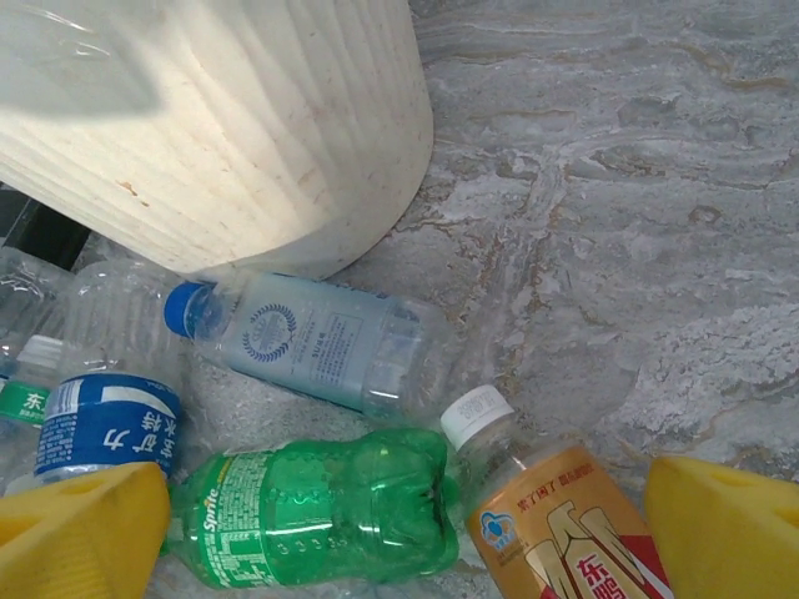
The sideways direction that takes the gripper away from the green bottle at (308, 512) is right.
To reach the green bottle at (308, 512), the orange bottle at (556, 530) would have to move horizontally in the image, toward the left.
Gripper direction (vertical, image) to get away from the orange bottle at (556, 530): up.
